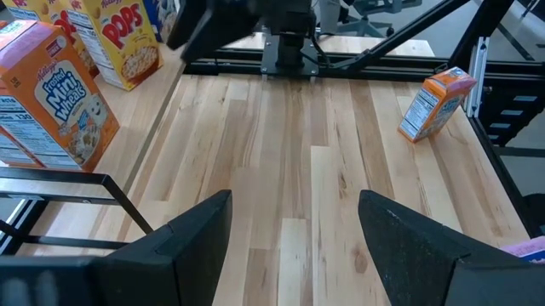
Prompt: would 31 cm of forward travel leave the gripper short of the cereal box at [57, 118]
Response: No

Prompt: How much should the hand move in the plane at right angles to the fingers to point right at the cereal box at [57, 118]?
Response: Left 19.8 cm, then up 0.5 cm

